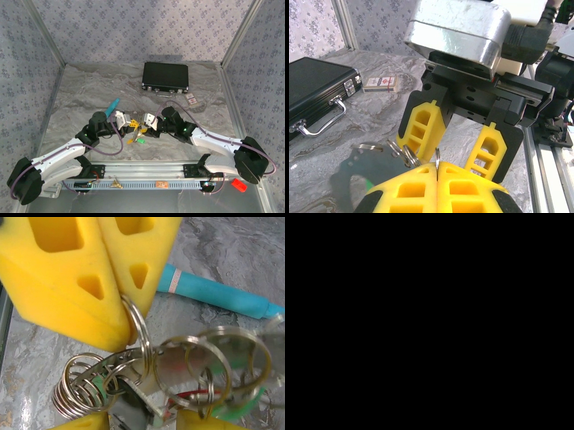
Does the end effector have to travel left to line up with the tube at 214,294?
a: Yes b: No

b: No

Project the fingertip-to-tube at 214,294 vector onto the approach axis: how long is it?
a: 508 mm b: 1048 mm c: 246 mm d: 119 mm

c: 246 mm

